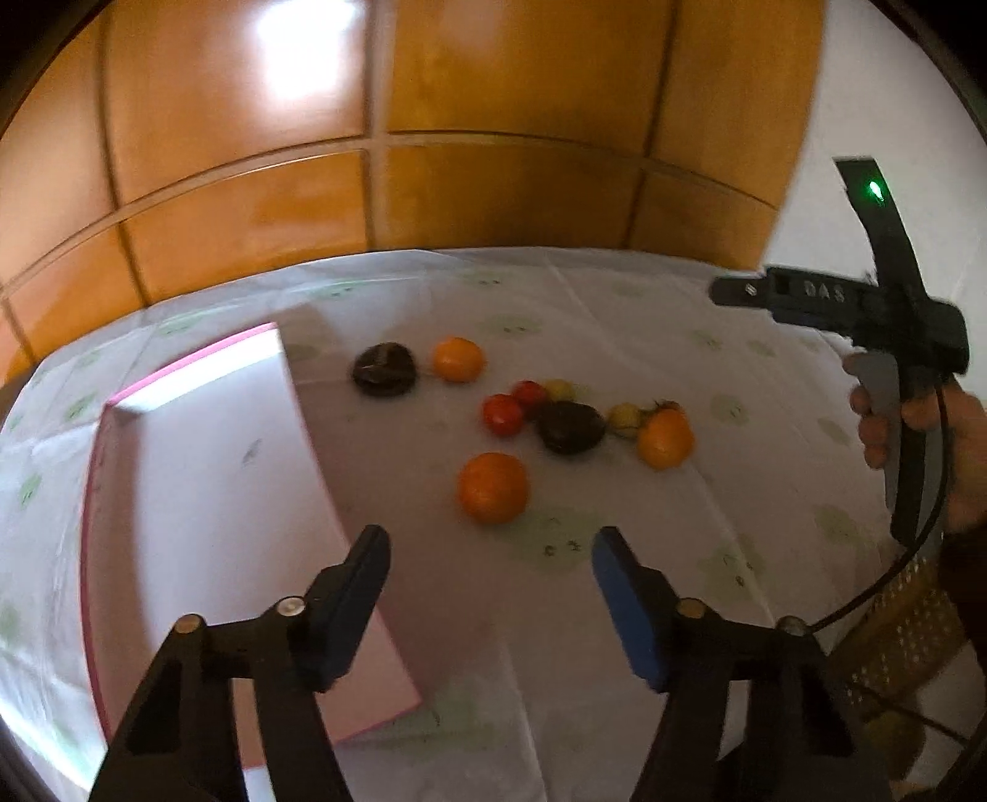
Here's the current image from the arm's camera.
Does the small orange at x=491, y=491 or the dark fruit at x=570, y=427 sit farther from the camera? The dark fruit
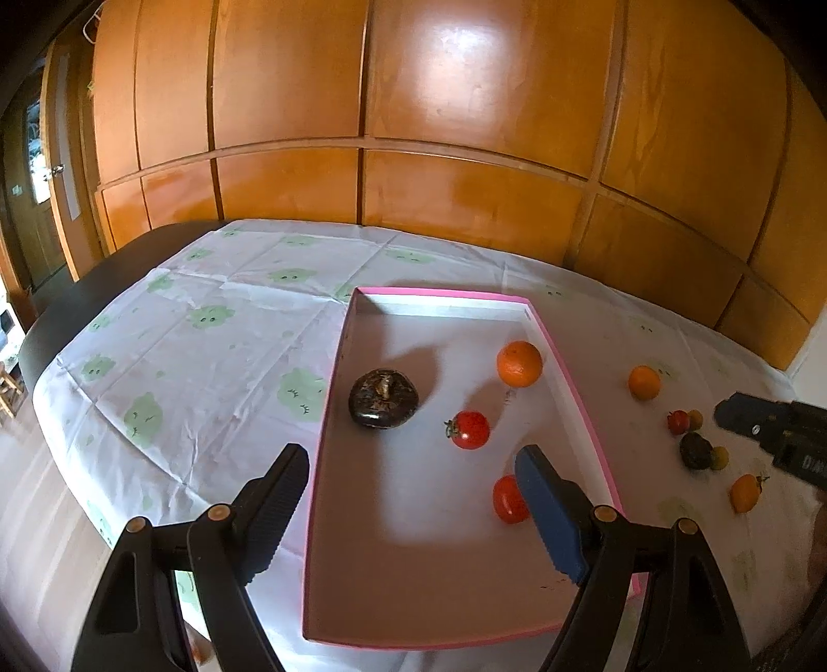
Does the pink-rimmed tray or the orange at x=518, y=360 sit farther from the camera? The orange
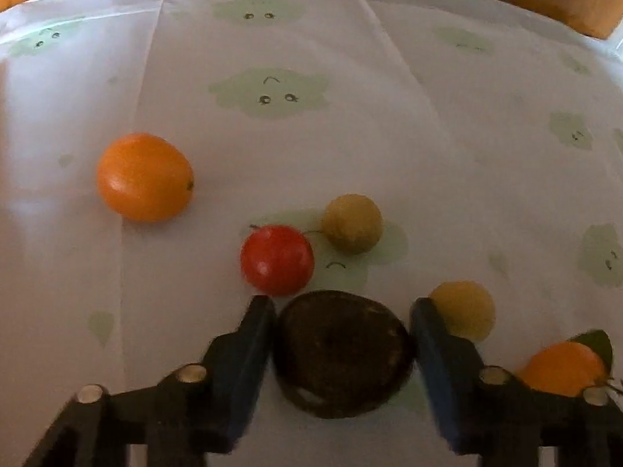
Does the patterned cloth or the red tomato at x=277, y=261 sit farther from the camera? The patterned cloth
